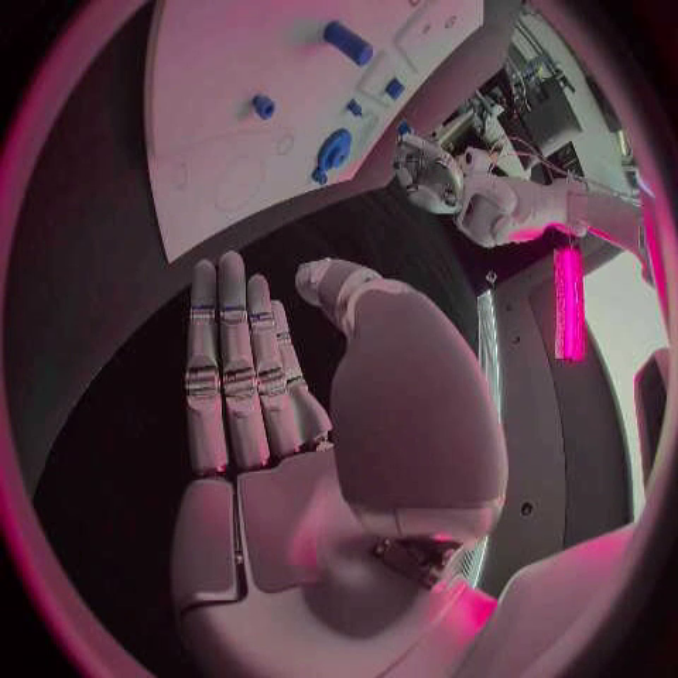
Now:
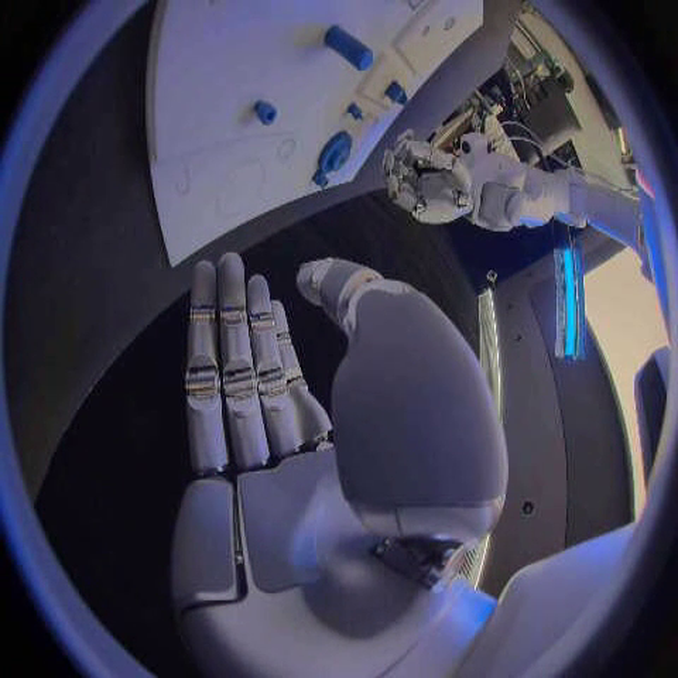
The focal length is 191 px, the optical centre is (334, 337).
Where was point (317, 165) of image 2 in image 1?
[316, 163]
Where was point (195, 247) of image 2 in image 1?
[193, 243]
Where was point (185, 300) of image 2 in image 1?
[185, 299]
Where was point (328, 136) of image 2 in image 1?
[327, 133]
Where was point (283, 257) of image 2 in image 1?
[282, 256]
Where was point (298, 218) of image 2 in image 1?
[298, 216]
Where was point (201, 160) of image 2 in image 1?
[199, 155]
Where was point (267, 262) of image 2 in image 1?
[267, 261]
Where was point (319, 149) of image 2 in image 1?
[319, 145]
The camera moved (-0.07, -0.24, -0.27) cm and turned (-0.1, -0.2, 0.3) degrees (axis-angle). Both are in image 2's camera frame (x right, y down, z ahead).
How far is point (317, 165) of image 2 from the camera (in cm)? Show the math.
Same point in image 1: (316, 163)
Lens distortion: too large to triangulate
Depth by eye ≈ 24.2 cm
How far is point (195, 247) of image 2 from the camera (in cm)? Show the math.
Same point in image 1: (193, 243)
Lens distortion: too large to triangulate
Depth by eye ≈ 17.3 cm
